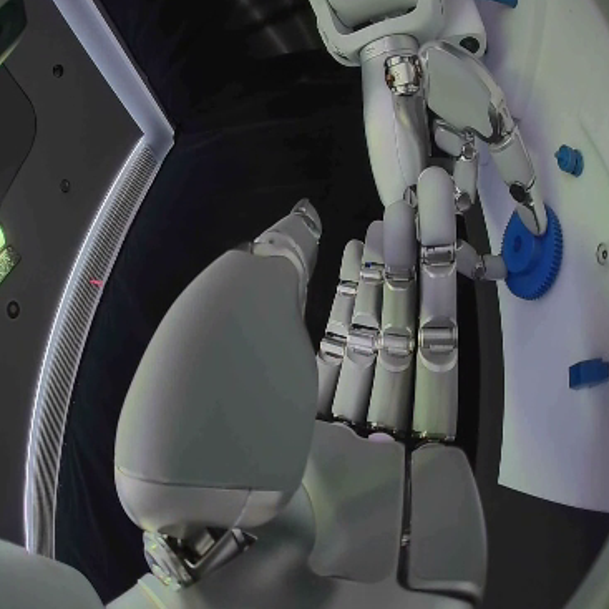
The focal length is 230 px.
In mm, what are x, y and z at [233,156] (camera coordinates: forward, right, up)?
(963, -335, 564)

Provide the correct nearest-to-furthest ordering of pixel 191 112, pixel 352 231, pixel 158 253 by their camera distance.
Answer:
pixel 352 231 → pixel 158 253 → pixel 191 112

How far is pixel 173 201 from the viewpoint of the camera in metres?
0.999

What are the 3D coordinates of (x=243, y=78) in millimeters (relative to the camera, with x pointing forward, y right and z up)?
(950, -312, 962)

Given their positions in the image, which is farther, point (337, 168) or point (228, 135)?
point (228, 135)

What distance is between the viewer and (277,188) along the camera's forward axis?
830 millimetres

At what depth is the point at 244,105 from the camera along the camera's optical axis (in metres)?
1.030

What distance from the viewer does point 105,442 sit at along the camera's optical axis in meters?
0.722

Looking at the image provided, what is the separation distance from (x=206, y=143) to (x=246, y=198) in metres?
0.531

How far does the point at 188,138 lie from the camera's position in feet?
3.800

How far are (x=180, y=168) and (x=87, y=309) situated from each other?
82.4cm

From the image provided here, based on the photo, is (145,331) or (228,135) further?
(228,135)

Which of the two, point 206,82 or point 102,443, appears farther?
point 206,82

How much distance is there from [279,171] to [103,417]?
1.195m

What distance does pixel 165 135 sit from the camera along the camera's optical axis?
114.6 cm

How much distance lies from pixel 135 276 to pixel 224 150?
2.226 ft

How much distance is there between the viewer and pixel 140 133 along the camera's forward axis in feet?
3.286

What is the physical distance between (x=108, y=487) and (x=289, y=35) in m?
1.860

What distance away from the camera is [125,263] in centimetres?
97.0

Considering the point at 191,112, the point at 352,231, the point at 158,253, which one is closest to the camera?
the point at 352,231

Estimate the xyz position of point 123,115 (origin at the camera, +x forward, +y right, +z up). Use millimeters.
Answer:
(881, -1046, 883)

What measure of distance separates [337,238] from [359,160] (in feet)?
0.922

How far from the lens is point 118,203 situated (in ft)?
3.172
